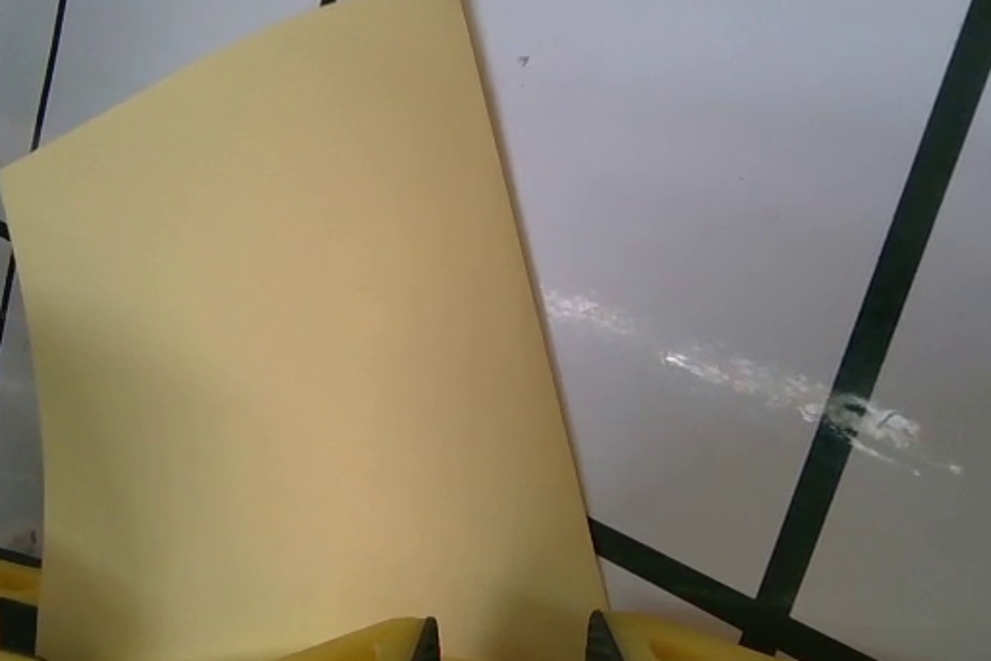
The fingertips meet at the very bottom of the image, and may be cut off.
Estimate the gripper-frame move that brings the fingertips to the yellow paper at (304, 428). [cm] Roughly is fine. Left 3 cm, then up 1 cm, then forward 4 cm
